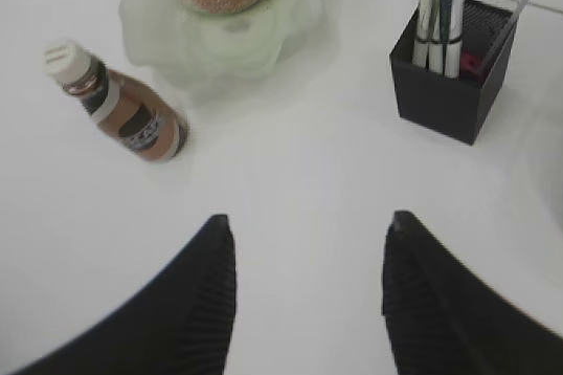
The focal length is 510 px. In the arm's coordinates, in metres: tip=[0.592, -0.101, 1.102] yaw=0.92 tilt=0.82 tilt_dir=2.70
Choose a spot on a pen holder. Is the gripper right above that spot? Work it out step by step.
Pen holder: at (452, 107)
Where the gripper would land: (388, 292)
Error right in the picture: about 0.063 m
Error up in the picture: about 0.135 m
Picture right, in the arm's axes = (cos(yaw), sin(yaw)) = (cos(0.92), sin(0.92)) = (0.606, 0.796)
Picture up, in the arm's axes = (-sin(yaw), cos(yaw)) = (-0.796, 0.606)
Move = error right * picture right + error up * picture up = 0.063 * (0.606, 0.796) + 0.135 * (-0.796, 0.606) = (-0.069, 0.132) m
New position = tip + move = (0.592, -0.101) + (-0.069, 0.132) = (0.523, 0.031) m
Distance to move = sqrt((-0.069)^2 + 0.132^2) = 0.149 m
Lined up (within 0.02 m)? 0.149 >= 0.02, so no
